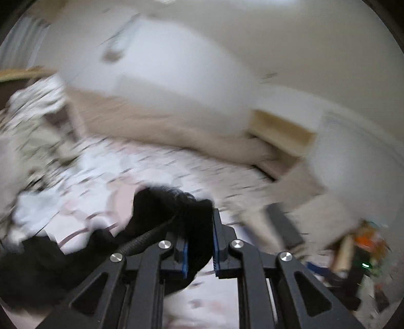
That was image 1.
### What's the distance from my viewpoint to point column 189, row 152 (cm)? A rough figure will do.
124 cm or so.

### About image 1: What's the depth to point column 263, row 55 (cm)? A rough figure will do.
100 cm or so.

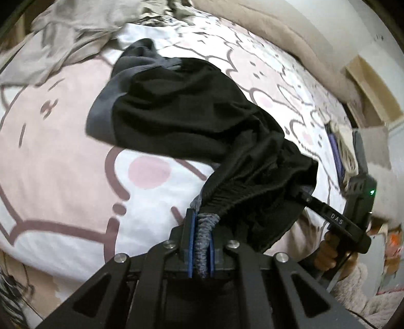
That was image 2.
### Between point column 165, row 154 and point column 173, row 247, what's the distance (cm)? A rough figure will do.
13 cm

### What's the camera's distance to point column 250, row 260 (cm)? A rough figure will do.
6 cm from the camera.

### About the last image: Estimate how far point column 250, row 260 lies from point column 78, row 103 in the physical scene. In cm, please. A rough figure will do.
Estimated: 26 cm.

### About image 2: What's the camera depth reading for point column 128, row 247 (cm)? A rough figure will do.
13 cm from the camera.

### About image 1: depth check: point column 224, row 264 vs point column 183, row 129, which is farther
I think point column 183, row 129.

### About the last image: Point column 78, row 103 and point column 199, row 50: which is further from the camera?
That's point column 199, row 50.

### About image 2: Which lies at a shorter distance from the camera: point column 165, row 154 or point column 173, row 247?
Point column 173, row 247 sits closer.

